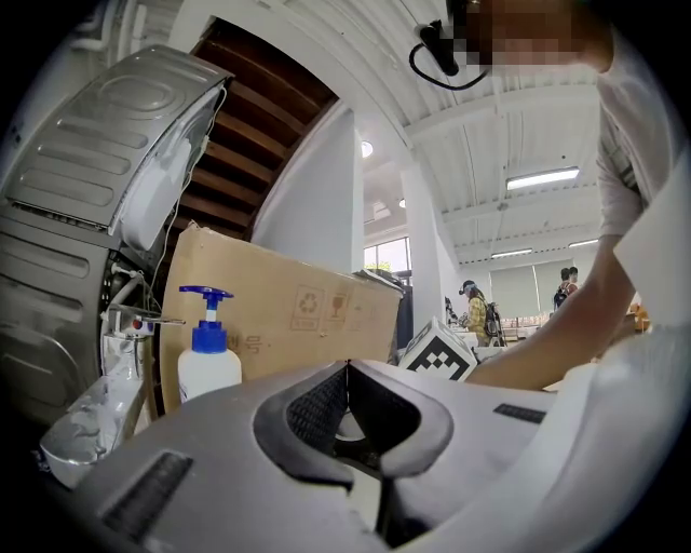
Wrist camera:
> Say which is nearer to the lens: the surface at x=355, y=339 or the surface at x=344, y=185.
The surface at x=355, y=339
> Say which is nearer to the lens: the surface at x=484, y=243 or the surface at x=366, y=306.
The surface at x=366, y=306
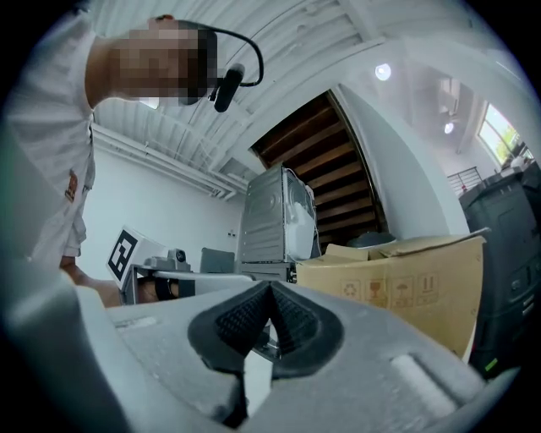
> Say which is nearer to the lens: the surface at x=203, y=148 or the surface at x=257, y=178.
The surface at x=257, y=178
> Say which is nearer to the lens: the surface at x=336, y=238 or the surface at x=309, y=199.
The surface at x=309, y=199
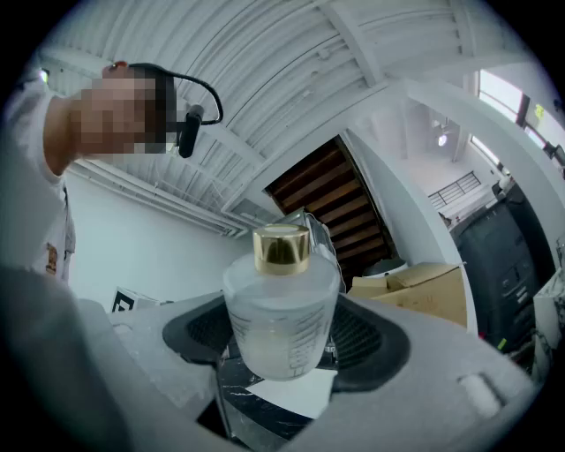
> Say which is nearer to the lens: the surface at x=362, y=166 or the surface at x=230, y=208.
The surface at x=362, y=166
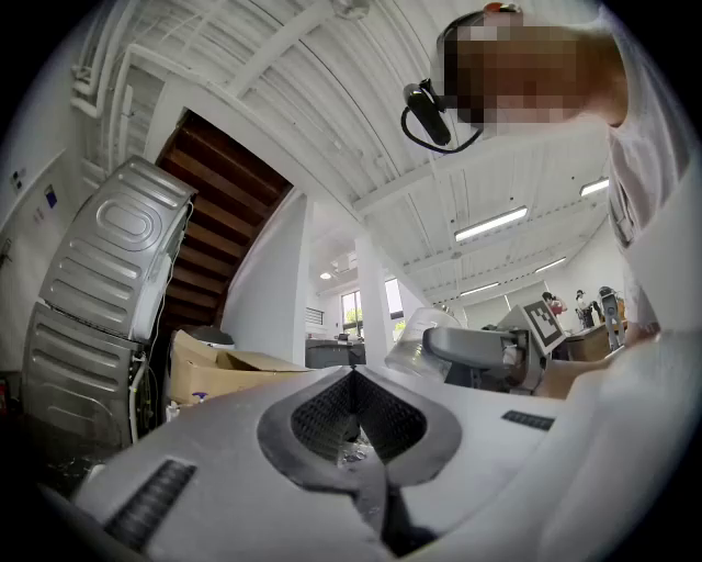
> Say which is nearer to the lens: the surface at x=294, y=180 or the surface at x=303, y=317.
The surface at x=303, y=317
